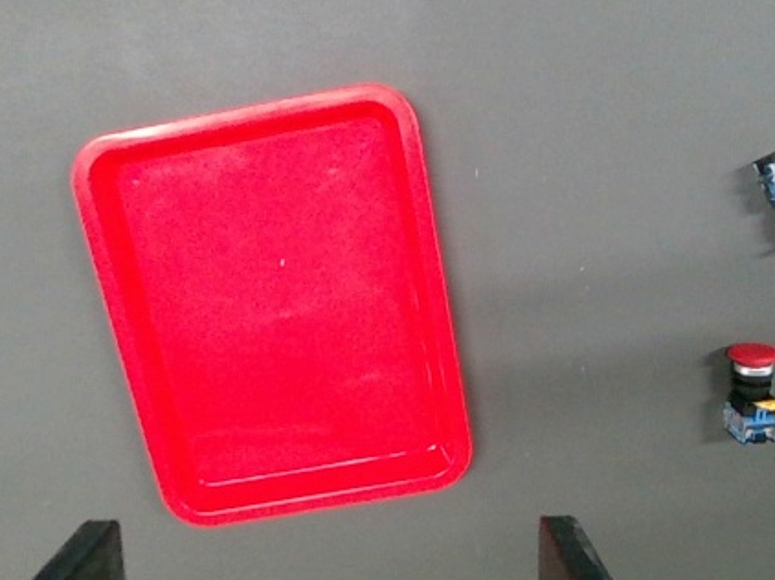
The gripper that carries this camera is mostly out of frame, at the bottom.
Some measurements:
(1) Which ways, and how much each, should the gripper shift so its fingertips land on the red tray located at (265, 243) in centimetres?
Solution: left 8.2 centimeters; up 6.8 centimeters; forward 42.0 centimeters
